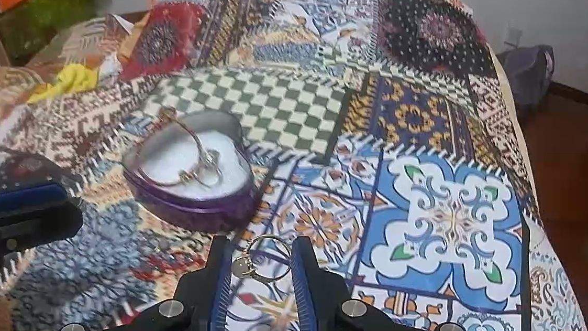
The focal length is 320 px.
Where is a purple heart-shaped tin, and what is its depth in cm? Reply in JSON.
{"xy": [204, 212], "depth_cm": 21.1}
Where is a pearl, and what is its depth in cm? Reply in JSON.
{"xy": [262, 259], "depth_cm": 20.6}
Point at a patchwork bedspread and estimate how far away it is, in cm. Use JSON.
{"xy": [450, 220], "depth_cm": 21.0}
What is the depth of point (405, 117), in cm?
30.0
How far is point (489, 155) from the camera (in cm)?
25.4
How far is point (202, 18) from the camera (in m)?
0.611
